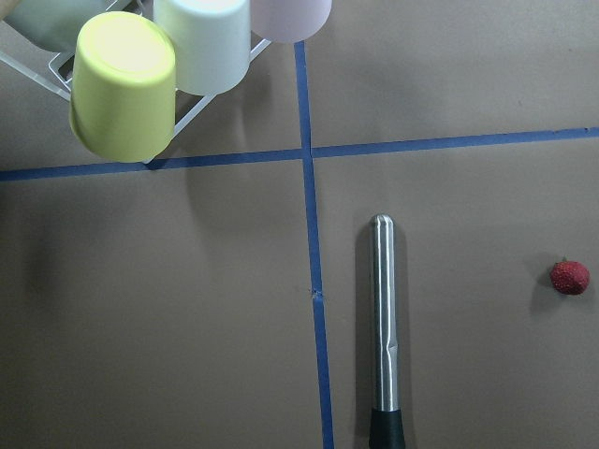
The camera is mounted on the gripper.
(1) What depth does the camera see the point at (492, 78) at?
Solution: 41.3 centimeters.
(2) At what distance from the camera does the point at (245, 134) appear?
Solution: 41.4 centimeters.
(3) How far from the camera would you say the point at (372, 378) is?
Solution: 39.8 centimeters.
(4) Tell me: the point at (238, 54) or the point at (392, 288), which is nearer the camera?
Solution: The point at (238, 54).
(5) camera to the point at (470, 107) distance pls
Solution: 41.2 centimeters.
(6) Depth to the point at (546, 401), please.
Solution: 39.7 centimeters.
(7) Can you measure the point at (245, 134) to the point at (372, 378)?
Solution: 25.6 centimeters.
